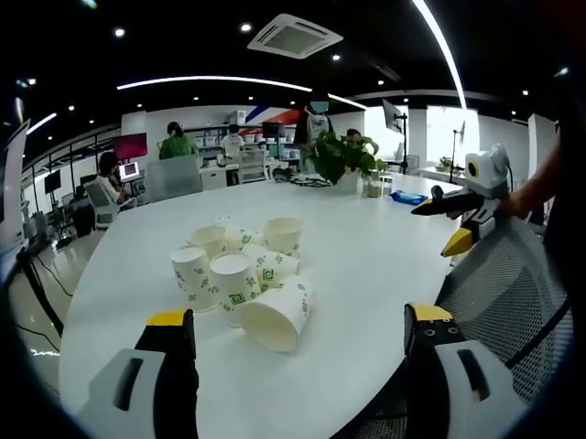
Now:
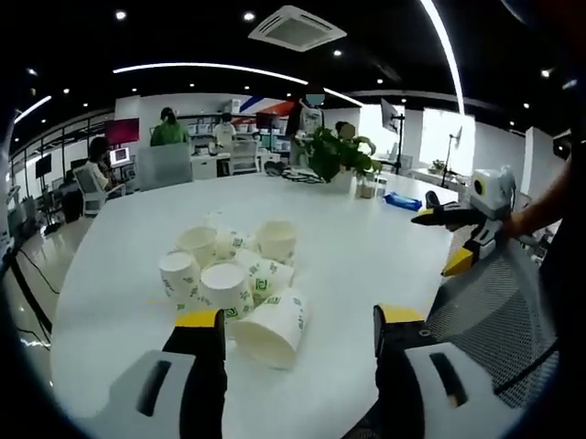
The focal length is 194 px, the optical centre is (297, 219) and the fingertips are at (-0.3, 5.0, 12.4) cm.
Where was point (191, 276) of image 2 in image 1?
[201, 267]
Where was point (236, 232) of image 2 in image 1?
[245, 230]
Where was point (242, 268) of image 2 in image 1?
[248, 258]
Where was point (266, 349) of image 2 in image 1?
[270, 334]
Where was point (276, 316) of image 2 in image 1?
[280, 299]
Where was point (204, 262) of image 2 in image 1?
[213, 254]
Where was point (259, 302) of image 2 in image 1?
[266, 289]
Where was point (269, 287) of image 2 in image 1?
[275, 276]
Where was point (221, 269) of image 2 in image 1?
[228, 258]
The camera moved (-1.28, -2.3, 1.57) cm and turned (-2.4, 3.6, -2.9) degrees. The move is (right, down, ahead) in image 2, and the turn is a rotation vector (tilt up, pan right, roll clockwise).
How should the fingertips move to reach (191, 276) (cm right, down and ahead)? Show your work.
In image 1: (201, 267)
Lens distortion: too large to triangulate
Depth ~ 20.3 cm
Right of the camera ~ -12.9 cm
Down from the camera ~ 7.0 cm
Offset = (right, down, depth) - fingertips = (-12.9, 7.0, 20.3) - (-0.3, 5.0, 12.4) = (-12.6, 2.0, 7.9) cm
Between the fingers? no
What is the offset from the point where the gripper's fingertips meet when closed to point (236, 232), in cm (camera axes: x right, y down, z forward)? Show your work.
In image 1: (245, 230)
Lens distortion: small
With the camera's turn undone = (245, 230) rotated by (2.4, -3.6, 2.9) degrees = (231, 219)
Shift in y = 219 - 232 = -13 px
Pixels from centre = 219 - 219 = 0 px
Depth = (focal length * move down - pixels from centre * move ahead) / shift = (194 * (-2.3) - 0 * 1.57) / (-13) = (-446.2 - 0) / (-13) = -446.2 / (-13) = 34.3 cm
Right of the camera ~ -11.2 cm
Down from the camera ~ 2.5 cm
Offset = (right, down, depth) - fingertips = (-11.2, 2.5, 34.3) - (-0.3, 5.0, 12.4) = (-10.9, -2.5, 21.9) cm
Between the fingers? no
